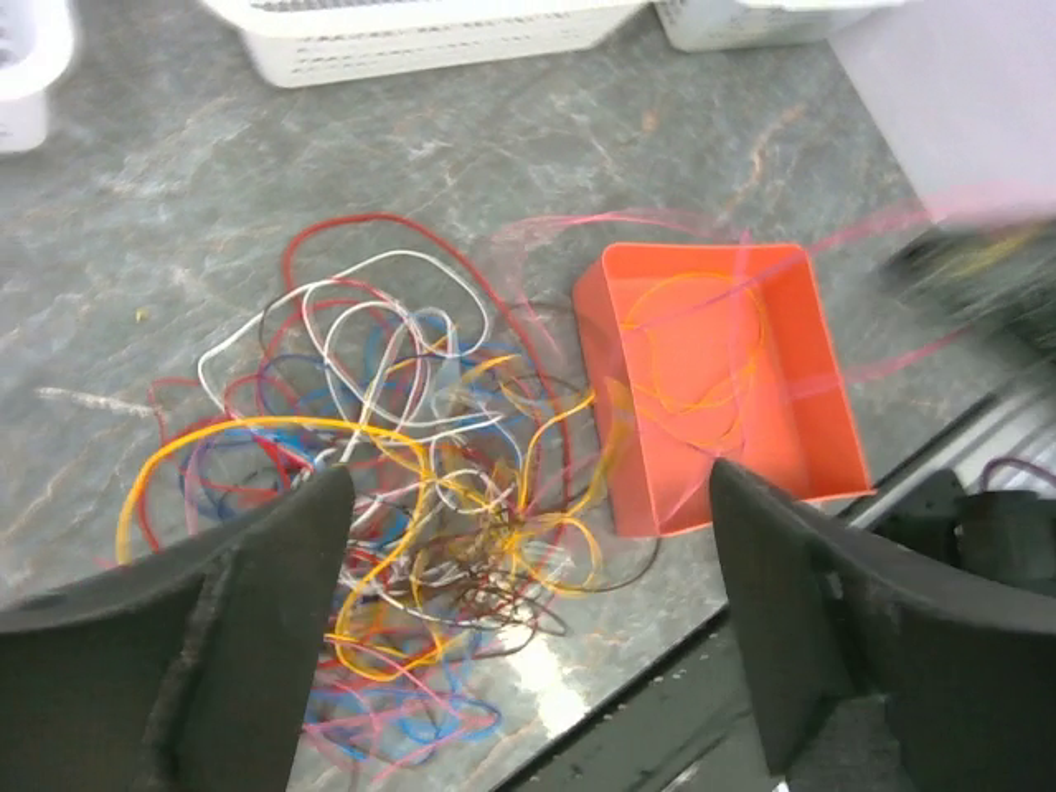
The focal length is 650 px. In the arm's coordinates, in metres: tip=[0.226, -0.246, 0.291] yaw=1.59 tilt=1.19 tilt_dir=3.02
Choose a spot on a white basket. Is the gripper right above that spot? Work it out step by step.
White basket: at (302, 42)
Going straight down, the gripper lands at: (387, 548)
Error right in the picture ≈ -0.077 m
Error up in the picture ≈ 0.288 m
Picture right, in the arm's axes = (cos(yaw), sin(yaw)) = (cos(1.59), sin(1.59)) = (-0.019, 1.000)
Picture up, in the arm's axes = (-sin(yaw), cos(yaw)) = (-1.000, -0.019)
Move = error right * picture right + error up * picture up = -0.077 * (-0.019, 1.000) + 0.288 * (-1.000, -0.019) = (-0.287, -0.082) m
New position = tip + move = (0.226, -0.246) + (-0.287, -0.082) = (-0.061, -0.328) m
Distance to move = sqrt((-0.287)^2 + (-0.082)^2) = 0.298 m
Lined up (within 0.02 m)? 0.298 >= 0.02, so no
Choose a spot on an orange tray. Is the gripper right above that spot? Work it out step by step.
Orange tray: at (698, 362)
Going straight down, the gripper lands at: (387, 548)
Error right in the picture ≈ 0.234 m
Error up in the picture ≈ 0.149 m
Picture right, in the arm's axes = (cos(yaw), sin(yaw)) = (cos(1.59), sin(1.59)) = (-0.019, 1.000)
Picture up, in the arm's axes = (-sin(yaw), cos(yaw)) = (-1.000, -0.019)
Move = error right * picture right + error up * picture up = 0.234 * (-0.019, 1.000) + 0.149 * (-1.000, -0.019) = (-0.153, 0.231) m
New position = tip + move = (0.226, -0.246) + (-0.153, 0.231) = (0.073, -0.015) m
Distance to move = sqrt((-0.153)^2 + 0.231^2) = 0.277 m
Lined up (within 0.02 m)? 0.277 >= 0.02, so no
